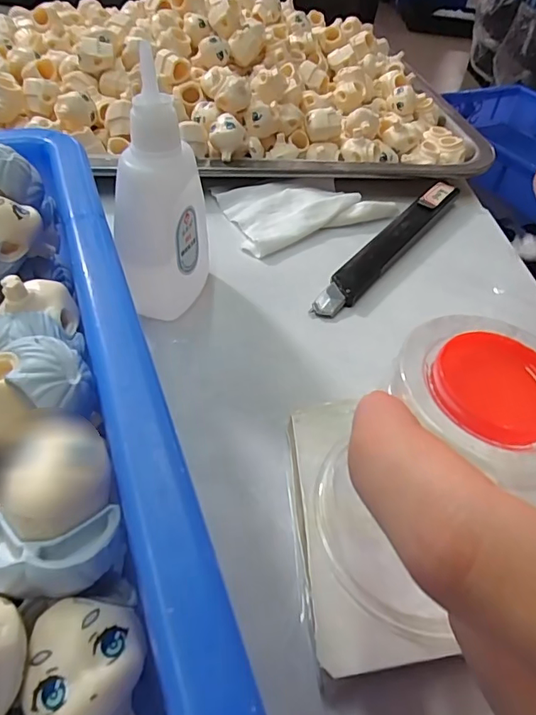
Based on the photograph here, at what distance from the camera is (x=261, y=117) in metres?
0.260

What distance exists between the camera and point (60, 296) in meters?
0.126

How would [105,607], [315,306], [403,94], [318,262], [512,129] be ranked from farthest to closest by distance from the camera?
1. [512,129]
2. [403,94]
3. [318,262]
4. [315,306]
5. [105,607]

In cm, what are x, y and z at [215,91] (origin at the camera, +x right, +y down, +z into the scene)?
(-3.0, -14.9, 25.4)

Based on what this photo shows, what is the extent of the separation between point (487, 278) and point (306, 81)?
0.183 m

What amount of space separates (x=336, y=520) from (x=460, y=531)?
0.256ft

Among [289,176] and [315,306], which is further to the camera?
[289,176]

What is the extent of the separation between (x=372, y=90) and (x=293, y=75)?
0.231ft

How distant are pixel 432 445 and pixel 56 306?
9.6 centimetres

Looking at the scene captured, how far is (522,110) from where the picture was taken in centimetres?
74.0

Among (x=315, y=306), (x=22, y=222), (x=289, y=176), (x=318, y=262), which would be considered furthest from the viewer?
(x=289, y=176)

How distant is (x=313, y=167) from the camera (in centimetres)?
26.1

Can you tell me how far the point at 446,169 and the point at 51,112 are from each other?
0.757ft

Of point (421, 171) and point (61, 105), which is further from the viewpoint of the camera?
point (421, 171)

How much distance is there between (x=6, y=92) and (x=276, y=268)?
0.179 meters

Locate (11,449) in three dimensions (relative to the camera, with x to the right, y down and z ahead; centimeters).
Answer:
(-4.7, 1.6, 9.2)

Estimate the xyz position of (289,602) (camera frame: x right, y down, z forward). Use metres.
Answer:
(0.006, 0.064, 0.138)

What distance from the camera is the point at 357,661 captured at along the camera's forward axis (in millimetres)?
123

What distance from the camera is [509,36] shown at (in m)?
2.160

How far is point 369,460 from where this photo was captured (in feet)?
0.281

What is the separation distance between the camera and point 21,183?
0.469 ft

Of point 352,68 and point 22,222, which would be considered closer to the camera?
point 22,222

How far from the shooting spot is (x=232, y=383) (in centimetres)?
18.3
